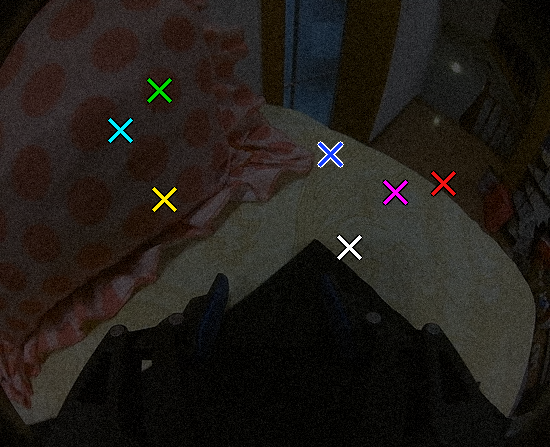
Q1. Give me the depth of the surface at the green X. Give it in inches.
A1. 3.7 in

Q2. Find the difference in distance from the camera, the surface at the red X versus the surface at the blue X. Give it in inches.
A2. 46.6 in

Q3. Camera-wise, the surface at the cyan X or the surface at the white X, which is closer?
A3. the surface at the cyan X

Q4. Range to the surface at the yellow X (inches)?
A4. 5.0 in

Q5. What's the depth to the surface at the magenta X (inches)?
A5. 6.7 in

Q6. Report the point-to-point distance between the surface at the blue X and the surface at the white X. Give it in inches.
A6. 3.9 in

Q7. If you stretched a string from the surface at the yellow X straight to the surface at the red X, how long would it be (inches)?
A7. 78.8 in

